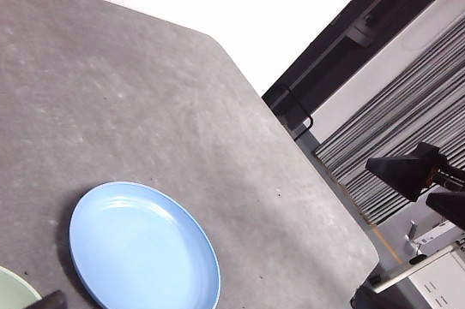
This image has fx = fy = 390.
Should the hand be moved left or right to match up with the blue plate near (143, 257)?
left
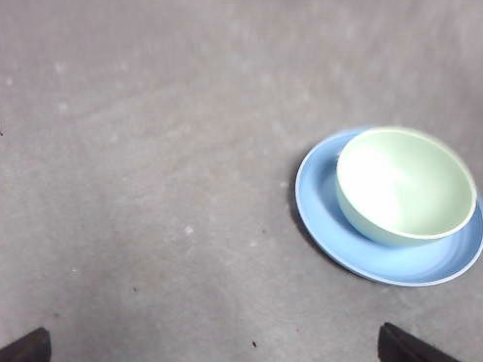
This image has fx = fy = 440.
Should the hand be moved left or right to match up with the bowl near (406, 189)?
right
